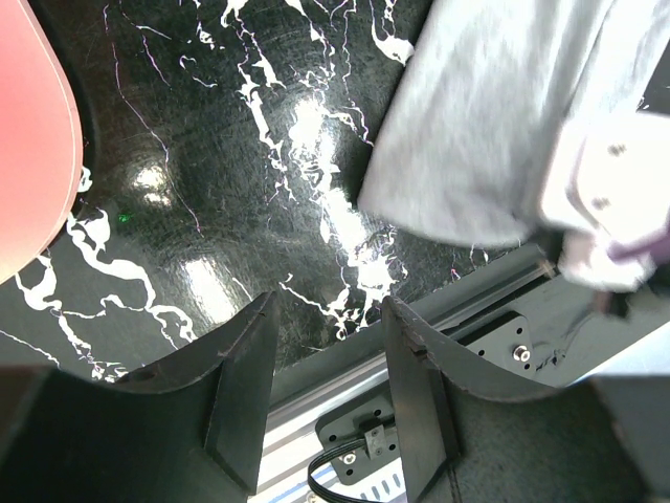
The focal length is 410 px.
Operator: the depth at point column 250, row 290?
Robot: From the lens, point column 250, row 290 is about 10.8 inches away.
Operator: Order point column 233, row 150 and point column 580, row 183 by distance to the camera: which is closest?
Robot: In the depth comparison of point column 233, row 150 and point column 580, row 183, the closer one is point column 580, row 183.
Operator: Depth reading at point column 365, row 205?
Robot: Seen from the camera, point column 365, row 205 lies at a depth of 11.2 inches.
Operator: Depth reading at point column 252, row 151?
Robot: Looking through the camera, point column 252, row 151 is about 9.9 inches away.
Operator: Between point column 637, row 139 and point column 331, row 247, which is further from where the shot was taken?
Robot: Of point column 331, row 247 and point column 637, row 139, the camera is farther from point column 331, row 247.
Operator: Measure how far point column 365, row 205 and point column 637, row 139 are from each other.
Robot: Point column 365, row 205 and point column 637, row 139 are 6.5 inches apart.
